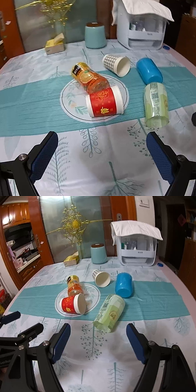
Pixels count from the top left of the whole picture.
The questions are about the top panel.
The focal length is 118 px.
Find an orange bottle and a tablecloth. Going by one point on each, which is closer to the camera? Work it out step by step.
Orange bottle: pixel (89, 78), depth ≈ 30.3 cm
Tablecloth: pixel (82, 172), depth ≈ 19.8 cm
Depths: 19.8 < 30.3
Answer: tablecloth
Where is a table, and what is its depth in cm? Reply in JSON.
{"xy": [184, 81], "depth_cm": 39.9}
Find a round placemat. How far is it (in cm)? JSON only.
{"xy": [70, 103], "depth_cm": 32.1}
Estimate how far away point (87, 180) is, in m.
0.186
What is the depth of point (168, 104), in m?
0.315
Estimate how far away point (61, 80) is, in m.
0.393
